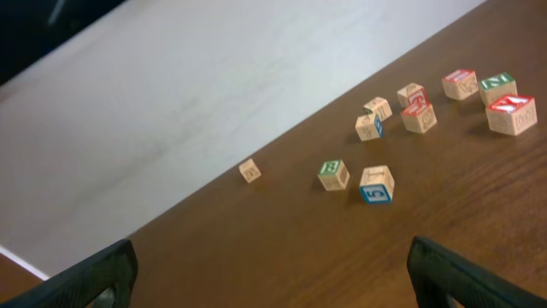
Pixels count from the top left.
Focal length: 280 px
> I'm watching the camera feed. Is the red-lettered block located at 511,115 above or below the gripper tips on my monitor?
The red-lettered block located at 511,115 appears above the gripper tips in the image.
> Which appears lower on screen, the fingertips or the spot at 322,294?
In the image, the spot at 322,294 appears lower than the fingertips.
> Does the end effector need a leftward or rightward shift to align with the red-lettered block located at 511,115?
My answer: right.
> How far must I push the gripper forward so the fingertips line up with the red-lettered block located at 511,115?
21 centimeters in the pointing direction.
